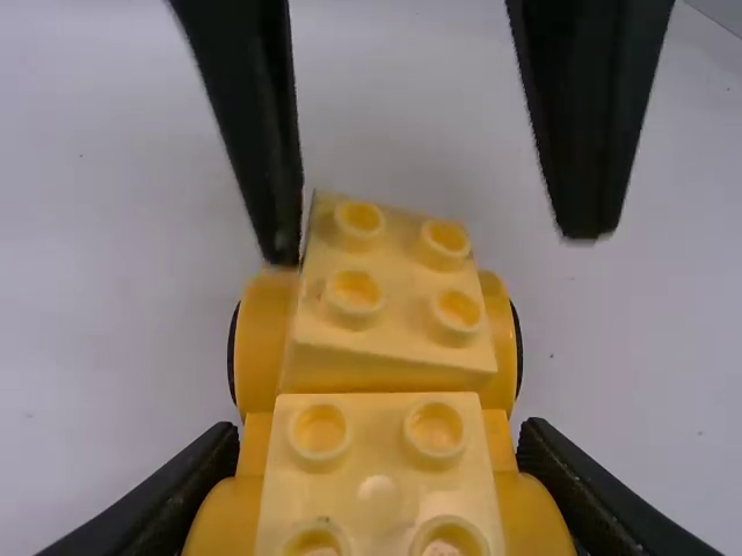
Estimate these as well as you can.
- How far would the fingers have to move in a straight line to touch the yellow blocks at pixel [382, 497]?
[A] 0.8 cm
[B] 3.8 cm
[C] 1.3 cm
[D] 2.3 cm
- [B]
